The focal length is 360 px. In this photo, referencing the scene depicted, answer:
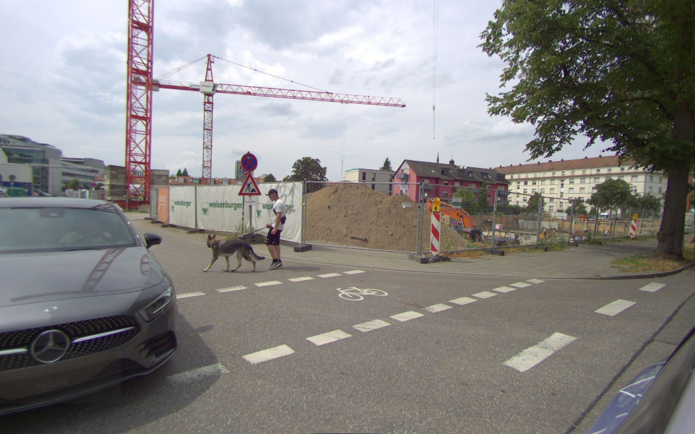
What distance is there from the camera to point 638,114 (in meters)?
13.5

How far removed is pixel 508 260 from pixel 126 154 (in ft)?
129

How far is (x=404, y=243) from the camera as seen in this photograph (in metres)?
15.2

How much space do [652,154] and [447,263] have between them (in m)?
9.18

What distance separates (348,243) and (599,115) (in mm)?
10458

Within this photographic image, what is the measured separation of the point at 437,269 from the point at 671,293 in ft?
14.3

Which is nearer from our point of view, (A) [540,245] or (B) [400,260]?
(B) [400,260]

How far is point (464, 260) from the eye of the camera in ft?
31.3

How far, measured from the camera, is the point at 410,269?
8.18 metres

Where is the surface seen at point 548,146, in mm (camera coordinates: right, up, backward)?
(9605, 2982, -16770)

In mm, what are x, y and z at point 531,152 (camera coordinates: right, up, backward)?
(9117, 2807, -17329)

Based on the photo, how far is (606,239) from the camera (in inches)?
738

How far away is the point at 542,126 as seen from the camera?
14.6 meters

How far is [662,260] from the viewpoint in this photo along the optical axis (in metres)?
11.5

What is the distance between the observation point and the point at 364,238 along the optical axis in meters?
14.9

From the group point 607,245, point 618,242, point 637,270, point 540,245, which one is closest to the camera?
point 637,270

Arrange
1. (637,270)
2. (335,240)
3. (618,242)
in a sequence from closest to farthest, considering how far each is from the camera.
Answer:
1. (637,270)
2. (335,240)
3. (618,242)

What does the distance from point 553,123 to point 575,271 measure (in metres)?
8.21

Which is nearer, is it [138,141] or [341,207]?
[341,207]

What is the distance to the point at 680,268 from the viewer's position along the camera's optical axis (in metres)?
10.1

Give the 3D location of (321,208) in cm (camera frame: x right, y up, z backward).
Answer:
(-97, 21, -1673)

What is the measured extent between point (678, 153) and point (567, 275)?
26.1 ft

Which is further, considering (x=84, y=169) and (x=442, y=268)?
(x=84, y=169)
